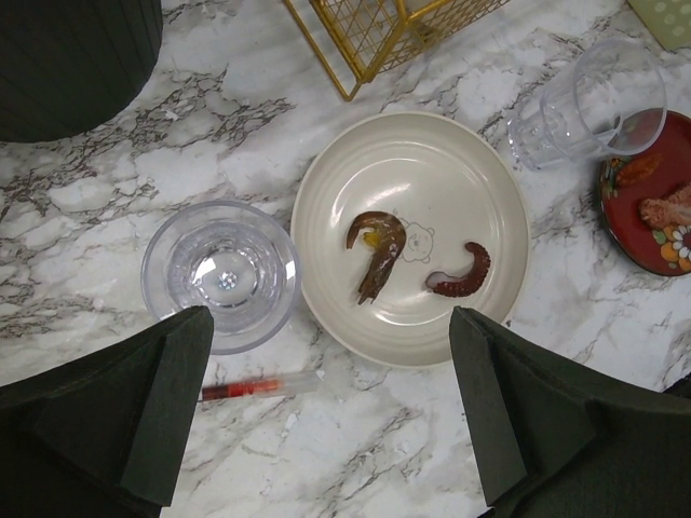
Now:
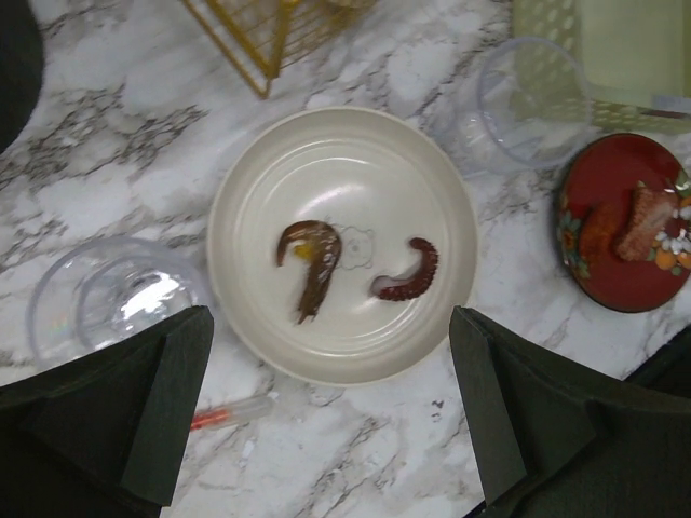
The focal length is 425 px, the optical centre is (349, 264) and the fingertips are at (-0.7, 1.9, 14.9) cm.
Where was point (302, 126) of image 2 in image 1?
[383, 126]
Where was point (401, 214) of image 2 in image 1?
[460, 217]
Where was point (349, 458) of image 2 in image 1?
[381, 443]
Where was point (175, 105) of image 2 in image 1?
[267, 95]
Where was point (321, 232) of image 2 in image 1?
[389, 223]
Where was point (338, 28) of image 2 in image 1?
[419, 47]
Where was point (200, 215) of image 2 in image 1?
[276, 197]
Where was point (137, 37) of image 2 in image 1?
[243, 31]
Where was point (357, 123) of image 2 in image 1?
[432, 129]
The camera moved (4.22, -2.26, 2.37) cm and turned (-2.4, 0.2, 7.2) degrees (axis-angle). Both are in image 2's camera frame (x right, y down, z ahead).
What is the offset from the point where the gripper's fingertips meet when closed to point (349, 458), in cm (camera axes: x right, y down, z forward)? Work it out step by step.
Match in image 1: (381, 443)
Lens distortion: small
Without the rotation = (381, 443) rotated by (2.4, -0.2, -7.2) degrees = (400, 417)
Parallax in x = 400 - 349 = 51 px
Pixels from centre = 400 - 349 = 51 px
Depth = (focal length * move right - pixels from centre * move ahead) / parallax = (425 * 4.22 - 51 * 2.37) / 51 = (1793.5 - 120.87) / 51 = 1672.63 / 51 = 32.8 cm
Right of the camera = (x - centre x) * depth / focal length = (349 - 349) * 32.8 / 425 = 0.0 cm
Down from the camera = (y - centre y) * depth / focal length = (458 - 264) * 32.8 / 425 = 15.0 cm
Offset = (right, down, depth) - fingertips = (0.0, 15.0, 32.8) - (-0.7, 1.9, 14.9) = (0.7, 13.1, 17.9) cm
Between the fingers? no
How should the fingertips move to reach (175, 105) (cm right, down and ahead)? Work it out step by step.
Match in image 1: (267, 95)
Lens distortion: small
Without the rotation = (267, 95) rotated by (2.4, -0.2, -7.2) degrees = (242, 86)
Parallax in x = 242 - 175 = 67 px
Pixels from centre = 242 - 349 = -107 px
Depth = (focal length * move right - pixels from centre * move ahead) / parallax = (425 * 4.22 - (-107) * 2.37) / 67 = (1793.5 - (-253.59)) / 67 = 2047.09 / 67 = 30.6 cm
Right of the camera ≈ -12.7 cm
Down from the camera ≈ -11.6 cm
Offset = (right, down, depth) - fingertips = (-12.7, -11.6, 30.6) - (-0.7, 1.9, 14.9) = (-12.0, -13.5, 15.7) cm
Between the fingers? no
